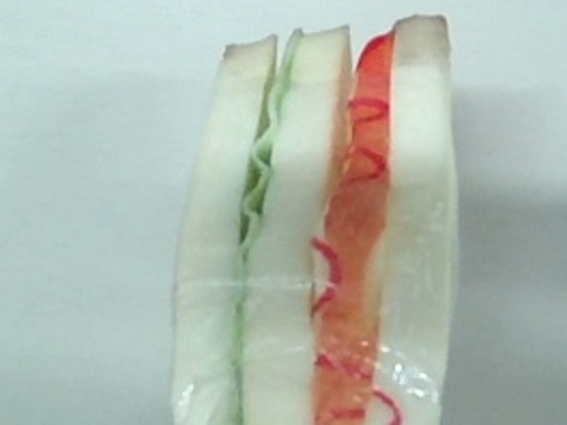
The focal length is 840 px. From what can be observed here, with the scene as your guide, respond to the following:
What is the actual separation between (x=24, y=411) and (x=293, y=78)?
18.8 centimetres

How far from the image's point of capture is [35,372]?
0.292 m

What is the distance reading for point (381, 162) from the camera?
5.72 inches

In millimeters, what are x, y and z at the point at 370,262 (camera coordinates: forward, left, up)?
(134, -14, -8)

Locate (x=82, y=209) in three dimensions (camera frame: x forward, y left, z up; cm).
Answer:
(27.9, 6.4, 0.1)

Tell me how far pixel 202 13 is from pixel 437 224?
0.148 m

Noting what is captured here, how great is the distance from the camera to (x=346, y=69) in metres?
0.162

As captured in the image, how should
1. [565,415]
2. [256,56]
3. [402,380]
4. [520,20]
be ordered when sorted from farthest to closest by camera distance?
[565,415]
[520,20]
[256,56]
[402,380]

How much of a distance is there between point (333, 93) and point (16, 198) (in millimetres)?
158

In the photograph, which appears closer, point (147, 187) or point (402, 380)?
point (402, 380)

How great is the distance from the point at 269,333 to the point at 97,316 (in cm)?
16.8

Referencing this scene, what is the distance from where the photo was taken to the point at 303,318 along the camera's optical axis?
12.9 centimetres

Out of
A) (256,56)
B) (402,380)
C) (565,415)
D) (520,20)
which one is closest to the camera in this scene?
(402,380)

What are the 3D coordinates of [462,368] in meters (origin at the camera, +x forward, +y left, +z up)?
(0.271, -0.060, -0.052)

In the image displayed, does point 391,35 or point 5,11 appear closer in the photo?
point 391,35

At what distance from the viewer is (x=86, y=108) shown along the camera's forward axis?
272mm

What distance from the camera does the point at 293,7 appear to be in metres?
0.258

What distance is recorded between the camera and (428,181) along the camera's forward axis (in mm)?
142

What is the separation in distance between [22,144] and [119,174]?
32 millimetres

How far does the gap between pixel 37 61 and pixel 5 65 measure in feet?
0.034

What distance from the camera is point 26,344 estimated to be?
0.951ft

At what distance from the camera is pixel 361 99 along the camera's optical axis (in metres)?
0.156

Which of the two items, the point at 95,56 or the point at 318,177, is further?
the point at 95,56
